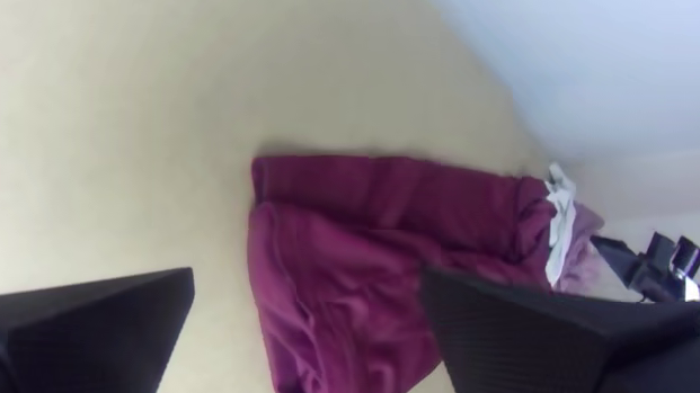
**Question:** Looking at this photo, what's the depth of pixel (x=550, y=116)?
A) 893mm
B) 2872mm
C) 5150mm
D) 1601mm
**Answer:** A

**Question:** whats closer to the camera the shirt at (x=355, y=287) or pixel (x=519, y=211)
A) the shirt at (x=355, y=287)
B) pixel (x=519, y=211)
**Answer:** A

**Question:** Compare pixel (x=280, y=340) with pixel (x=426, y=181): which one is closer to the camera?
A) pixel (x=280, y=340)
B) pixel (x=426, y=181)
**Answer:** A

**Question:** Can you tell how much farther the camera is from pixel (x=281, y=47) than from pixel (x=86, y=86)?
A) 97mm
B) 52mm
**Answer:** A

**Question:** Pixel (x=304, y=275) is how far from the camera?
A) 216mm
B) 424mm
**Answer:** A

